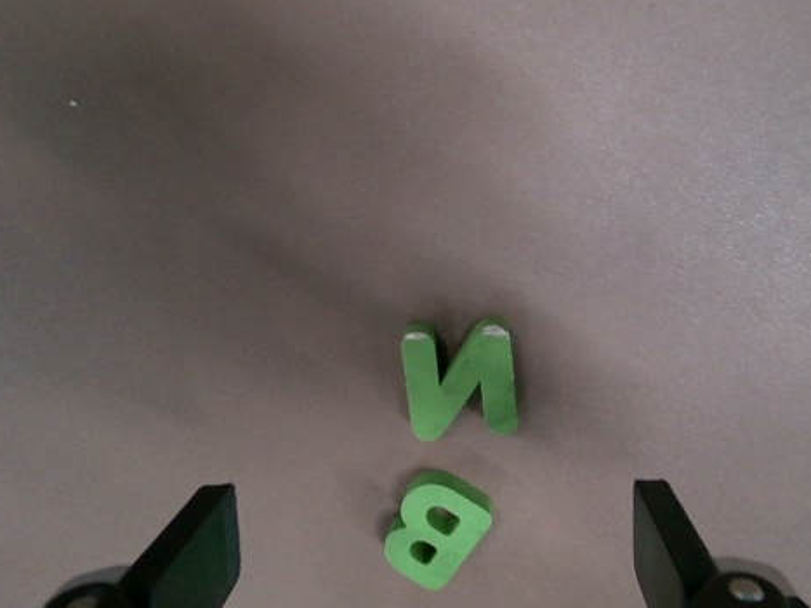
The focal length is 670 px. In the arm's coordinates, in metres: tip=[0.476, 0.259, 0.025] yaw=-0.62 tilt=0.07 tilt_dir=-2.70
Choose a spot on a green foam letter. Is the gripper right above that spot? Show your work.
Green foam letter: pixel (443, 523)
Going straight down, the gripper lands at: (445, 435)
Offset right in the image ≈ 0.000 m
Offset up in the image ≈ -0.026 m
Image right, in the arm's axes = (cos(yaw), sin(yaw)) = (cos(-0.62), sin(-0.62)) = (0.814, -0.581)
Image up, in the arm's axes = (-sin(yaw), cos(yaw)) = (0.581, 0.814)
Move = offset right × image right + offset up × image up = 0.000 × (0.814, -0.581) + (-0.026) × (0.581, 0.814) = (-0.015, -0.021) m
Goal = tip + move = (0.476, 0.259) + (-0.015, -0.021) = (0.461, 0.238) m
Distance to move = √((-0.015)² + (-0.021)²) = 0.026 m
Lined up (within 0.02 m)? 0.026 ≥ 0.02, so no
